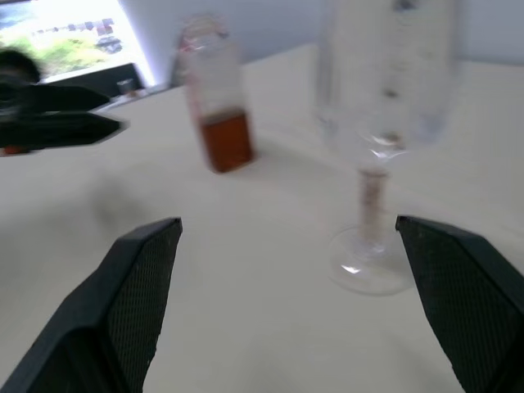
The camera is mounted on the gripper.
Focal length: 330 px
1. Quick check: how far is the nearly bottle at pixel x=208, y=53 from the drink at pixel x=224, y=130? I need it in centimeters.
7.9 centimeters.
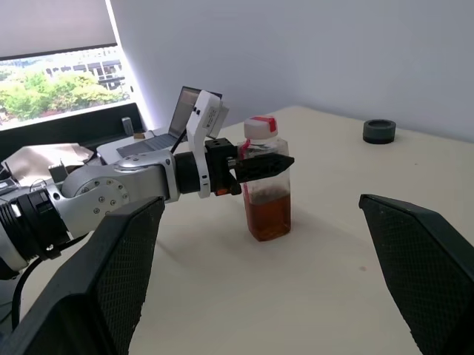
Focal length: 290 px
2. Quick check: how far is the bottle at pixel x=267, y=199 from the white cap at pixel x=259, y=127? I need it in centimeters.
8.8 centimeters.
